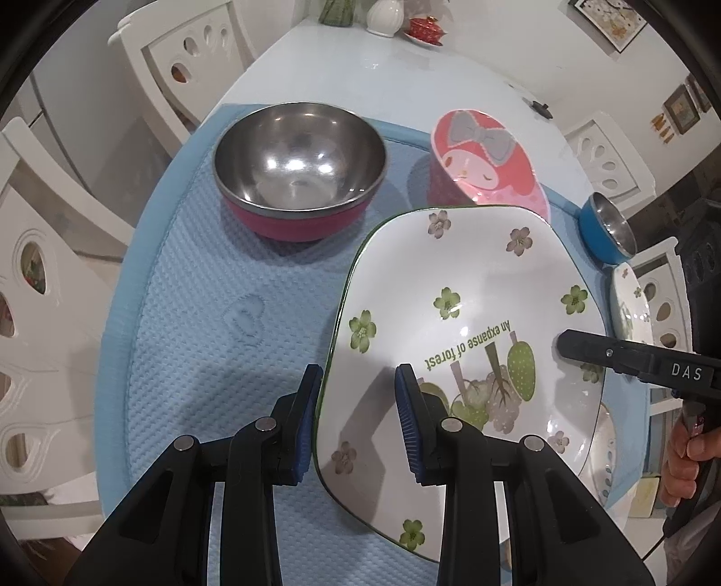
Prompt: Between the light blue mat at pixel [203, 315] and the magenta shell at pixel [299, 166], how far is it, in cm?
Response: 14.0 cm.

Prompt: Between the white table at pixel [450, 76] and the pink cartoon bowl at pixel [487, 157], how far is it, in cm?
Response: 36.8 cm.

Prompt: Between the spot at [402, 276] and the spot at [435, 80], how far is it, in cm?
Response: 49.4 cm.

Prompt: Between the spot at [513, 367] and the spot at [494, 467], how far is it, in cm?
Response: 11.1 cm.

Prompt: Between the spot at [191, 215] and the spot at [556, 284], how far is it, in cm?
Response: 28.2 cm.

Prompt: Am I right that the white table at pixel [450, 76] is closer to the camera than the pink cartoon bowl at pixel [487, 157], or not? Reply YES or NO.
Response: NO.

